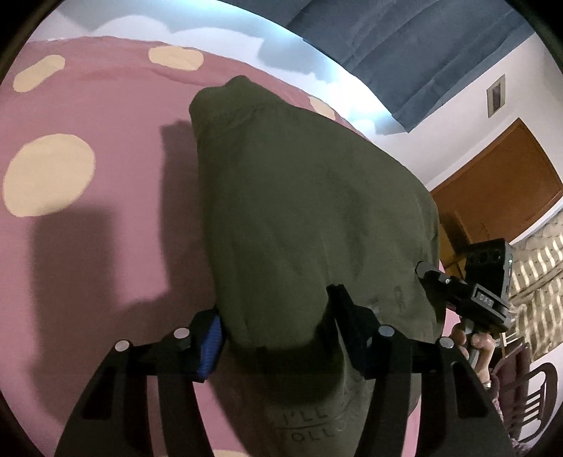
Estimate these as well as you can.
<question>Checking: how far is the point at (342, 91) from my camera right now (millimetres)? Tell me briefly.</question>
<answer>In camera coordinates, the point at (342, 91) has a depth of 709 mm.</answer>
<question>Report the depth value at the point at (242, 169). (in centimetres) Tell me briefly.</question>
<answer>The point at (242, 169) sits 13 cm from the camera.</answer>
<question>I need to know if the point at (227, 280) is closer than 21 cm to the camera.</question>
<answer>yes</answer>
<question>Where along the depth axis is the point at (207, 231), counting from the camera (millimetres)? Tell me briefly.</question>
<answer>In camera coordinates, the point at (207, 231) has a depth of 125 mm.</answer>
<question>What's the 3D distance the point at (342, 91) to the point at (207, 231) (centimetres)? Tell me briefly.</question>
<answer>The 3D distance between the point at (342, 91) and the point at (207, 231) comes to 86 cm.</answer>
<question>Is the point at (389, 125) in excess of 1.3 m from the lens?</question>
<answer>no</answer>
